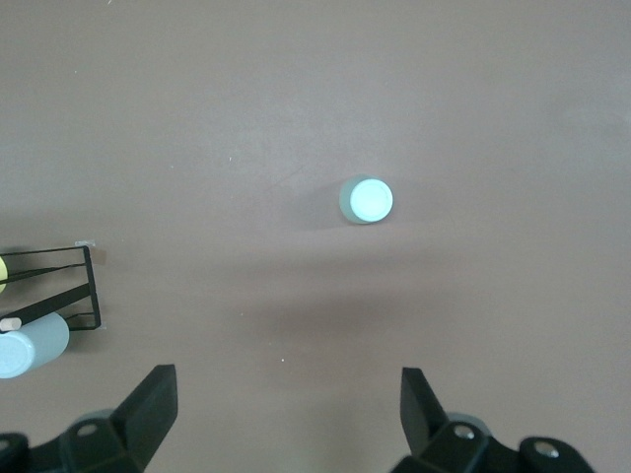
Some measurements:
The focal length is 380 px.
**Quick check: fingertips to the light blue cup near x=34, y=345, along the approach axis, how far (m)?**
roughly 0.28 meters

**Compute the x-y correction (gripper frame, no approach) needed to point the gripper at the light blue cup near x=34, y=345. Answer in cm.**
left: 32 centimeters, then down: 10 centimeters

